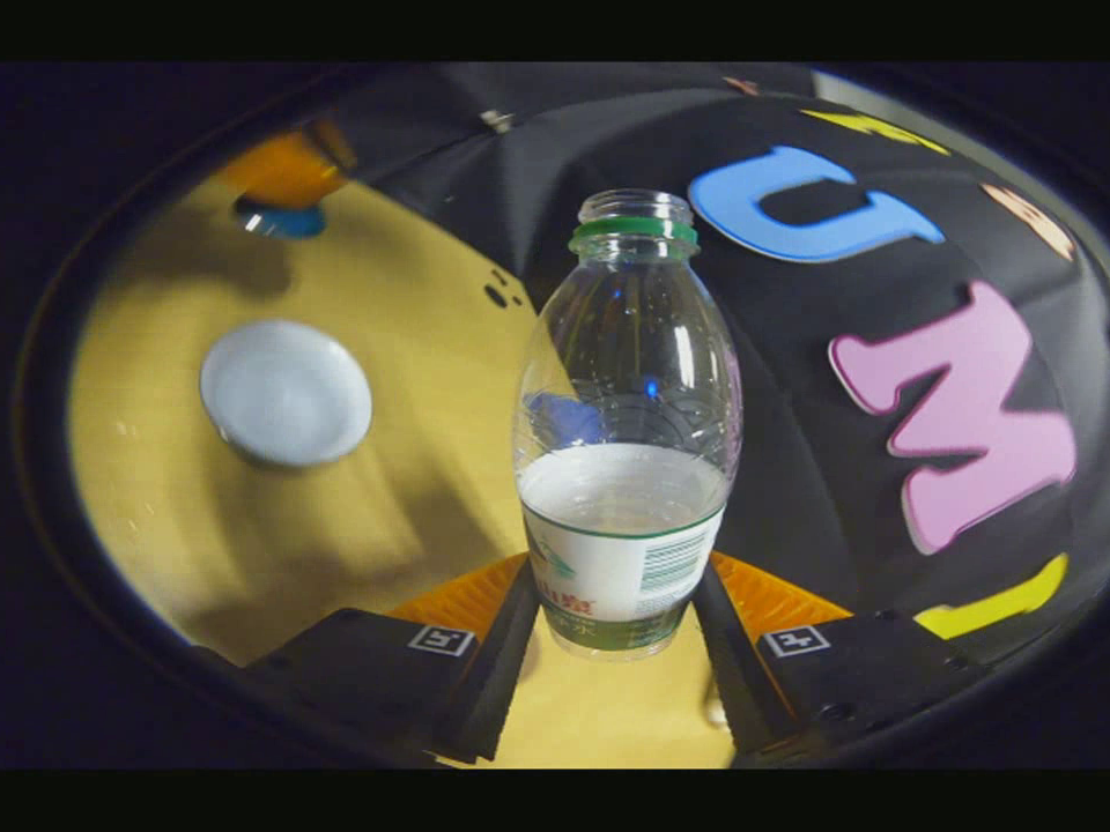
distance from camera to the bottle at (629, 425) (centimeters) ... 8.7
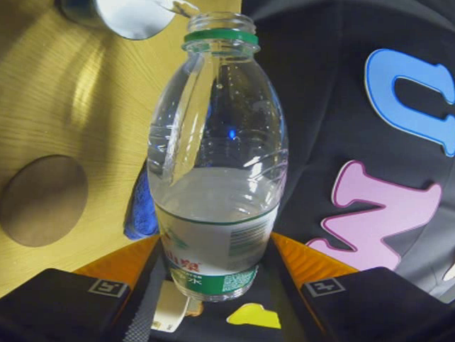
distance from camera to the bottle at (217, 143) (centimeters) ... 8.6
